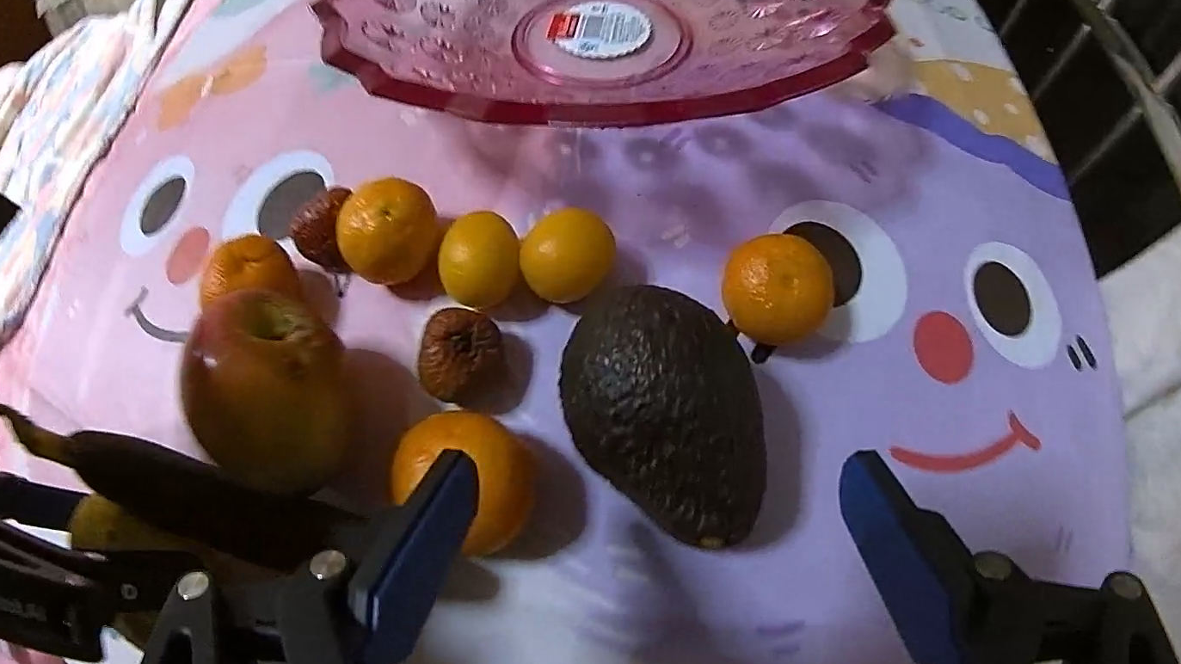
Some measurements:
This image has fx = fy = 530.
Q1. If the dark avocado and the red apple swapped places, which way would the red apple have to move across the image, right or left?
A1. right

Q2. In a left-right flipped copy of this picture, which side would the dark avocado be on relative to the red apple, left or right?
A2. left

